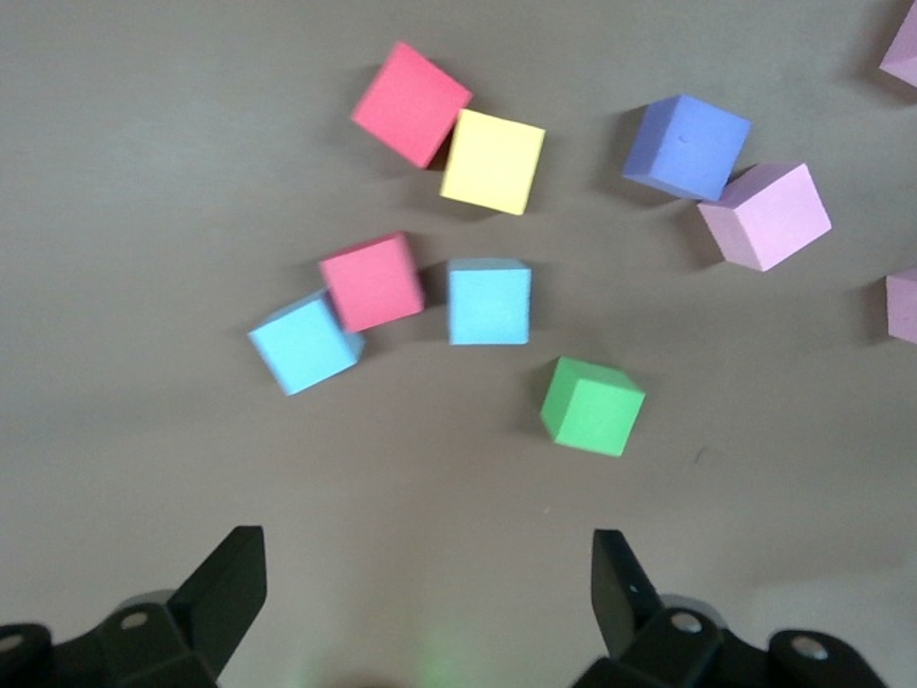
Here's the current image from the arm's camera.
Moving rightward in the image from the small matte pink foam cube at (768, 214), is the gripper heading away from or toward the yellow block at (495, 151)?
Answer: Away from.
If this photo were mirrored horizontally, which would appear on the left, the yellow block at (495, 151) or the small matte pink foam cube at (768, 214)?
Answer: The small matte pink foam cube.
